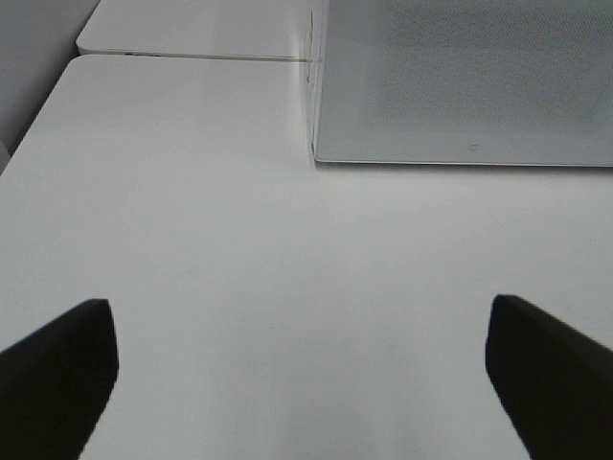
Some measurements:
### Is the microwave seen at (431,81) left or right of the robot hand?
Right.

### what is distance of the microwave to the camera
Approx. 17.2 in.

